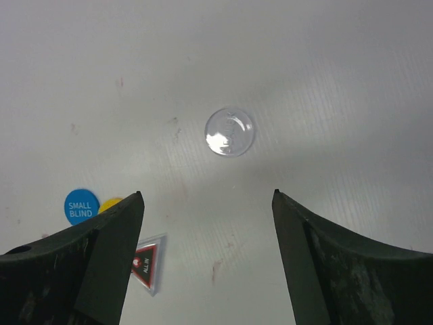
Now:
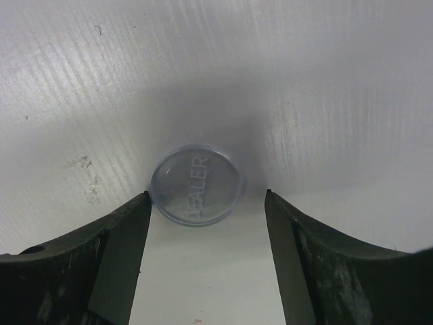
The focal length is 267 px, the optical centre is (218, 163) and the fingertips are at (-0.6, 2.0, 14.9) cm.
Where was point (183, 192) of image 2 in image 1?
[220, 133]
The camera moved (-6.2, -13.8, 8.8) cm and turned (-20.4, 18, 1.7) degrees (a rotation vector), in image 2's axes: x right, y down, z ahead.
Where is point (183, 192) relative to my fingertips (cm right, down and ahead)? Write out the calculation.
Same point in image 1: (220, 133)
Lens distortion: small
With the camera's turn undone = (220, 133) rotated by (20.4, -18, -1.7) degrees = (125, 24)
Shift in y = 24 − 192 = -168 px
Pixels from centre = 24 − 163 = -139 px
Depth = (focal length × move down − pixels from centre × move ahead) ÷ shift = (267 × (-13.8) − (-139) × 8.8) ÷ (-168) = (-3684.6 − (-1223.2)) ÷ (-168) = -2461.4 ÷ (-168) = 14.7 cm
Right of the camera = (x − centre x) × depth ÷ focal length = (183 − 218) × 14.7 ÷ 267 = -1.9 cm
Down from the camera = (y − centre y) × depth ÷ focal length = (192 − 163) × 14.7 ÷ 267 = 1.6 cm
Offset = (right, down, depth) − fingertips = (-1.9, 1.6, 14.7) − (-0.6, 2.0, 14.9) = (-1.3, -0.4, -0.2) cm
Would the fingertips close on that exact spot? yes
